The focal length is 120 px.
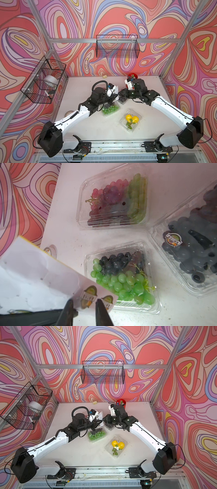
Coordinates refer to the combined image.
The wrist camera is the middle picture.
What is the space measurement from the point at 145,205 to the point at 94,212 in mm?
140

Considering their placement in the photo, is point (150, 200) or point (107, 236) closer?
point (150, 200)

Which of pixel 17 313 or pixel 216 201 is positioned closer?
pixel 17 313

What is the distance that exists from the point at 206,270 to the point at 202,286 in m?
0.042

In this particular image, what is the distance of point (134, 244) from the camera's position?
13.42 inches

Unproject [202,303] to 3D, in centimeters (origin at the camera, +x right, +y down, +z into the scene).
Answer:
(16.5, 9.7, 26.5)

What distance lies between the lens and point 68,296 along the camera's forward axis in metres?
0.090

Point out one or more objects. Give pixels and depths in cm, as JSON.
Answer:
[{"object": "white sticker sheet", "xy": [30, 282], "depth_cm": 7.2}]

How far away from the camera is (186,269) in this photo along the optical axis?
0.256 metres

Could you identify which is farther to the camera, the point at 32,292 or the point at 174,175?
the point at 174,175

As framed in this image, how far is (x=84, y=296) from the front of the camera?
99 mm

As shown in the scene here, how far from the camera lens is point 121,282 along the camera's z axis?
0.288m

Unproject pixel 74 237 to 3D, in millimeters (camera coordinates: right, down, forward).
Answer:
(-139, -28, 470)

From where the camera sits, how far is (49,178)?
0.634 m

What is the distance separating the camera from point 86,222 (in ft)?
1.210

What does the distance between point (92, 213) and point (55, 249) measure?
0.904 ft

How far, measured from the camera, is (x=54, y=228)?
0.558 meters

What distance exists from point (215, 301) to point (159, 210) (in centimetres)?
19.1
